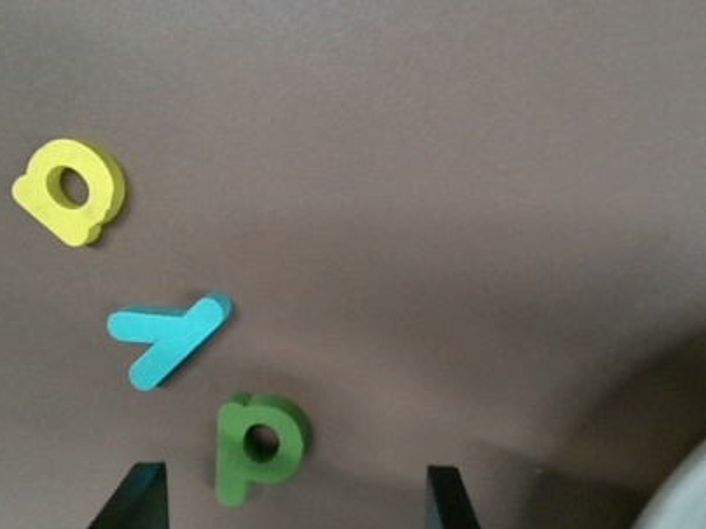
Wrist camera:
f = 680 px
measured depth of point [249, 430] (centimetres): 19.4
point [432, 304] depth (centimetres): 18.3
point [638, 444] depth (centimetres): 18.6
